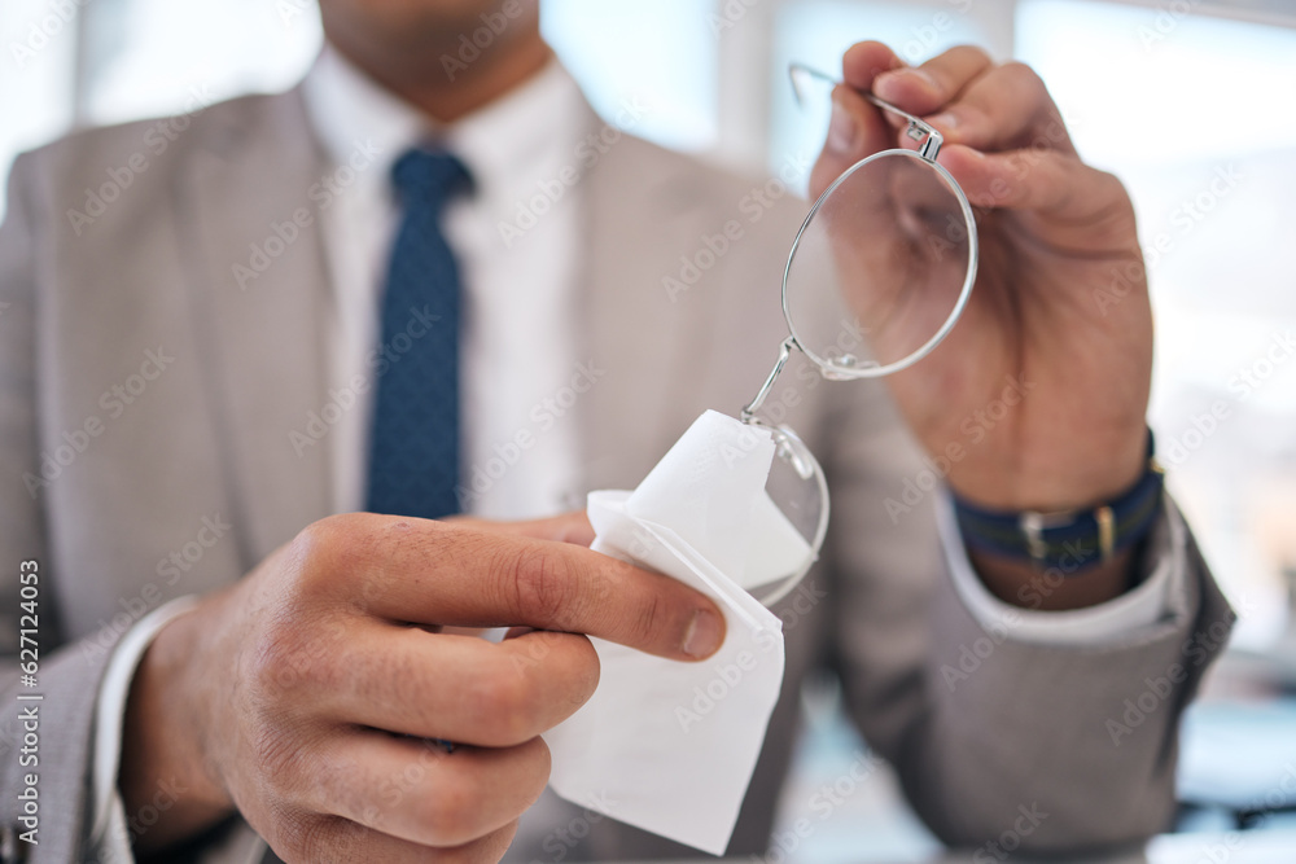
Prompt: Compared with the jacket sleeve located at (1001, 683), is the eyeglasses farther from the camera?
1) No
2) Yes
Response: 1

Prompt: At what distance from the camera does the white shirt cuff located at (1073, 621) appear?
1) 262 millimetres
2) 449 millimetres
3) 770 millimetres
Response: 1

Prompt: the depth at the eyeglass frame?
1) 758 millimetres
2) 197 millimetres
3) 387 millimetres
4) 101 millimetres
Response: 2

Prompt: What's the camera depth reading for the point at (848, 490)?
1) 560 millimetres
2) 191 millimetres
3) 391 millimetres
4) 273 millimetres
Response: 3

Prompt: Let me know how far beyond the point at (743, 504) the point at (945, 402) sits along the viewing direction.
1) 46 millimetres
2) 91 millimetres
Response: 2

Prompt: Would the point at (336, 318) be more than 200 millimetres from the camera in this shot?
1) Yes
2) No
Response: 1

